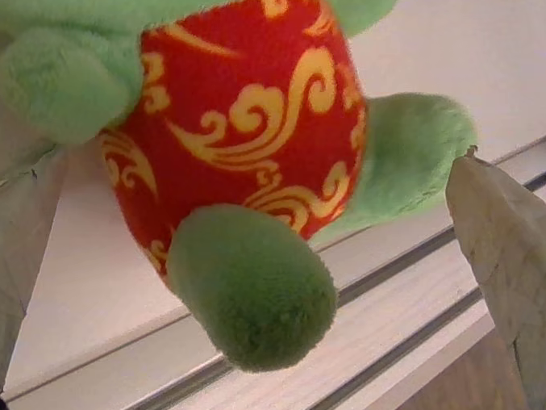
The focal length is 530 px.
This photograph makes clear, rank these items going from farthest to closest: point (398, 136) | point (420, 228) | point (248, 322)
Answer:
1. point (420, 228)
2. point (398, 136)
3. point (248, 322)

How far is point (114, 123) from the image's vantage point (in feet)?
0.42

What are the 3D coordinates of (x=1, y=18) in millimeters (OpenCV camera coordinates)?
(-63, -43, 114)

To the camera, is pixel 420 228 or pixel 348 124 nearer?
pixel 348 124

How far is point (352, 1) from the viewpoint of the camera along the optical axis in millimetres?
161

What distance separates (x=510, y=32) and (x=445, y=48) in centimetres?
6.9

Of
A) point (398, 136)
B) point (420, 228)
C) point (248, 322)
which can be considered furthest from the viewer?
point (420, 228)

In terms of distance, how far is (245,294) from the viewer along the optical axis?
10.8 centimetres

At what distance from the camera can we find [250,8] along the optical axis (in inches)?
4.92

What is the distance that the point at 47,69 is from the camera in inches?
4.26

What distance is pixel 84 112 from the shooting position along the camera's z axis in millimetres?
115

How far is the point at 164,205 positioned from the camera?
132 millimetres

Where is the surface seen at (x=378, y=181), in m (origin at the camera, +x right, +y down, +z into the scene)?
(0.031, -0.007, 0.162)

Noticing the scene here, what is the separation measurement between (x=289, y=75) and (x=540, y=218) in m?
0.06

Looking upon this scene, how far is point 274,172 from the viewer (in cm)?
13.3

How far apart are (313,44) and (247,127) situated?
0.089 feet

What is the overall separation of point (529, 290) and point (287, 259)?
4.8 cm

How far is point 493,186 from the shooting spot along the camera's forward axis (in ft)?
0.42

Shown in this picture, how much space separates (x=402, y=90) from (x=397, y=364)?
5.49 inches

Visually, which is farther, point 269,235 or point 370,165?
point 370,165

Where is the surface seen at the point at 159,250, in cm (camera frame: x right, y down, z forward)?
(-3.0, 1.2, 13.7)

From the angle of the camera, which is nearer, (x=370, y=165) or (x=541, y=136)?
(x=370, y=165)

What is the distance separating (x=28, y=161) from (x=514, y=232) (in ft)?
0.36
